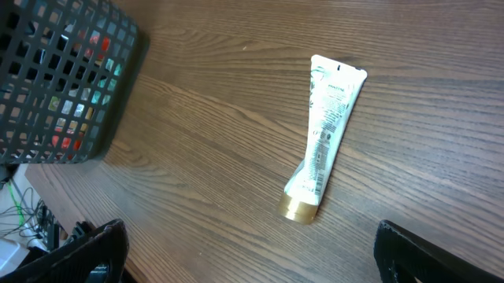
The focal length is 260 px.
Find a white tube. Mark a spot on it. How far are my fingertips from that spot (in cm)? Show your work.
Where the fingertips would meet: at (249, 234), depth ≈ 9.5 cm
White tube: at (339, 79), depth ≈ 31.5 cm
Forward = object depth − fingertip depth = 31.5 − 9.5 = 22.0 cm
Right of the fingertips ≈ 11.1 cm
Down from the fingertips ≈ -11.0 cm
Straight-line distance = √(forward² + right² + down²) = √(22.0² + 11.1² + (-11.0)²) = 27.0 cm
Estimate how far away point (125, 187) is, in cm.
54.0
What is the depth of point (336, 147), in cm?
31.8
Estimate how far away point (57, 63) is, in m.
0.454
